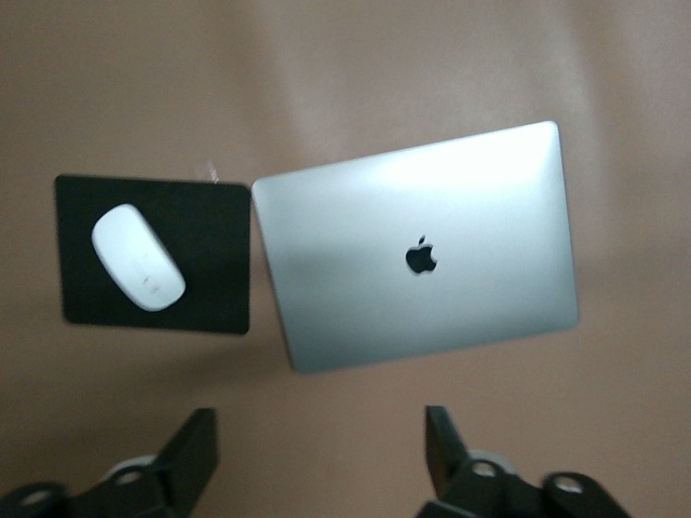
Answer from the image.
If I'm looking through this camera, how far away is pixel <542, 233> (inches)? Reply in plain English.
Looks like 16.4in.

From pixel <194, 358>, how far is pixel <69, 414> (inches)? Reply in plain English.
Best guess: 6.5in.

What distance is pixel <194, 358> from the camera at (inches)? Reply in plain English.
The camera is 18.0in from pixel <194, 358>.

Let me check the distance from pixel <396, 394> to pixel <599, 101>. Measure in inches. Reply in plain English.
~14.1in

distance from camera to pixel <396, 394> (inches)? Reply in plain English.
It's 18.0in away.

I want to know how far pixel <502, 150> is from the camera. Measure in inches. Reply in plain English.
Estimated at 16.0in.

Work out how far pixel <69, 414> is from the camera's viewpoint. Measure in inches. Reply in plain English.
It's about 18.6in away.

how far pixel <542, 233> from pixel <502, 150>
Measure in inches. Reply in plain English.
It comes to 3.6in.

